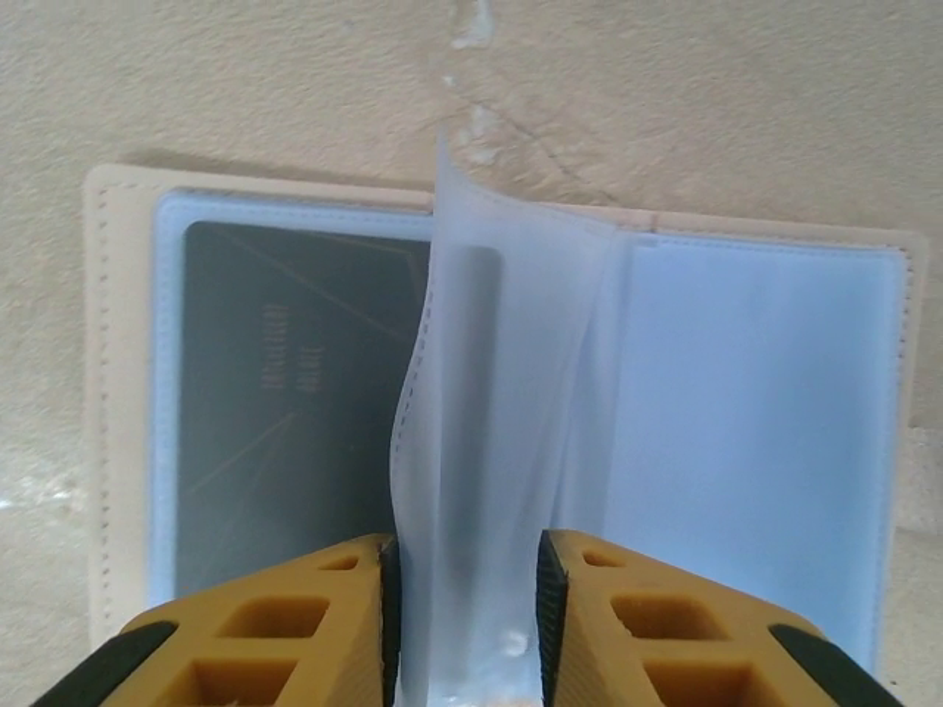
Q1. If a marble started at the card holder @ (737, 444) and rolled straight toward the left edge of the photo, would it cross the photo's centre line?
(A) yes
(B) no
A1. (A)

Q2. Sliding the camera sideways to get the card holder @ (737, 444) out of the shot quickest, which way should it move, right or left?
(A) right
(B) left
A2. (B)

Q3. Suppose the picture is rotated 270 degrees counterclockwise. Is the dark credit card @ (282, 427) then in the top or bottom half?
(A) top
(B) bottom
A3. (A)

